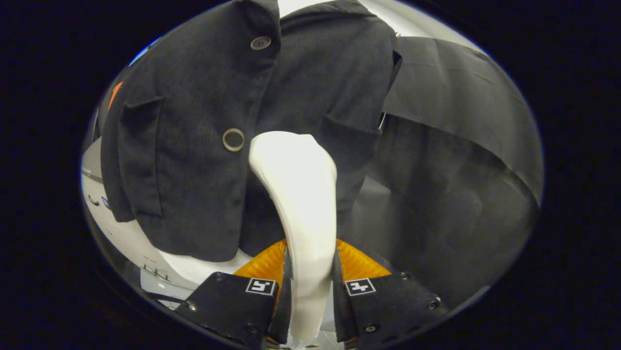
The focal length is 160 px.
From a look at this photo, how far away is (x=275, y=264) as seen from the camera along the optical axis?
9.0 centimetres

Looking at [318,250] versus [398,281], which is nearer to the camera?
[398,281]

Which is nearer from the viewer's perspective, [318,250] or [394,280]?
[394,280]

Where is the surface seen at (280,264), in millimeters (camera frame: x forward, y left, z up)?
(90, 24, -70)

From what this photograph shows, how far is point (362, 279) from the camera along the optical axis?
66mm

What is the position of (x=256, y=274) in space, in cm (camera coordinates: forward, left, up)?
(7.4, 3.7, -7.1)

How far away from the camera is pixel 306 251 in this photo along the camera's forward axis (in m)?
0.099

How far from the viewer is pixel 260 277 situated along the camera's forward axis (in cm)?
7.2

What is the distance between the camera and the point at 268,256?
99 millimetres

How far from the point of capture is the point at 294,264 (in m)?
0.096

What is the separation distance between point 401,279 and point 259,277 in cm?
8.3

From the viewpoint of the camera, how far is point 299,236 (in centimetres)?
10.3

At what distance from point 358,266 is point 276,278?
0.182 feet

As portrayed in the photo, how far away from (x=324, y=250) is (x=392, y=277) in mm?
55

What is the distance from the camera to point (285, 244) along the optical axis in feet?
0.380

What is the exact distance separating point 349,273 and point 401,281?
3.6 centimetres
